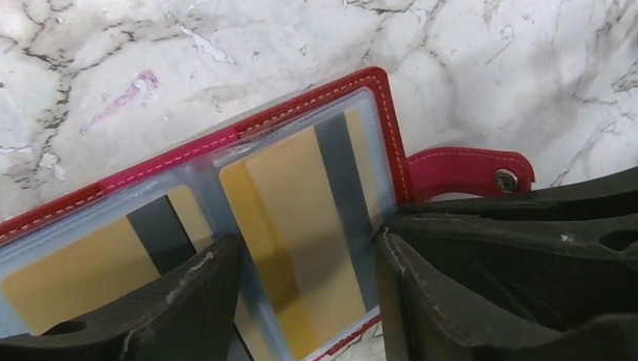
**Question:** What depth does the camera see the spot at pixel <6, 248> at?
**Answer:** 0.123 m

**Question:** Along the viewing direction, how far away is the spot at pixel <477, 3>?
**Answer:** 0.182 m

**Question:** From where this photo was taken, how far away is the spot at pixel <165, 360>?
**Answer:** 0.077 m

**Question:** From the spot at pixel <256, 247>, how far is the spot at pixel <477, 3>?
**Answer:** 0.131 m

**Question:** Which one's further back, the spot at pixel <41, 206> or the spot at pixel <256, 247>?
**Answer:** the spot at pixel <256, 247>

**Question:** Does the spot at pixel <255, 310> sit beyond the 0.23 m mark from the camera?
**Answer:** no

**Question:** Can you tell if the spot at pixel <309, 281> is more than 0.2 m away from the camera?
**Answer:** no

**Question:** How far apart are the spot at pixel <309, 281> and the spot at pixel <6, 248> in real space, point to point?
**Answer:** 0.093 m

